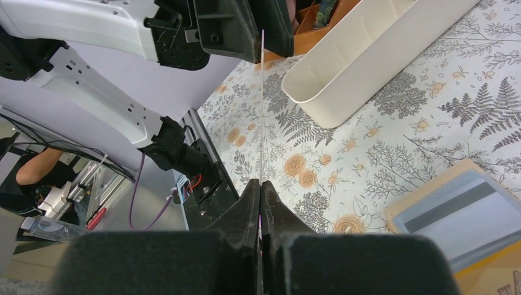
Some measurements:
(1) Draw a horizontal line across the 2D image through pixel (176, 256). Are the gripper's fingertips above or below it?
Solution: above
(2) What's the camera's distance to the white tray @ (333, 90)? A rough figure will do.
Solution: 0.37 meters
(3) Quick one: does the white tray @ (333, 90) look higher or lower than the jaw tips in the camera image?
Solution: higher
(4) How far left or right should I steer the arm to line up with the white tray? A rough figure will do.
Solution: right 0.10 meters
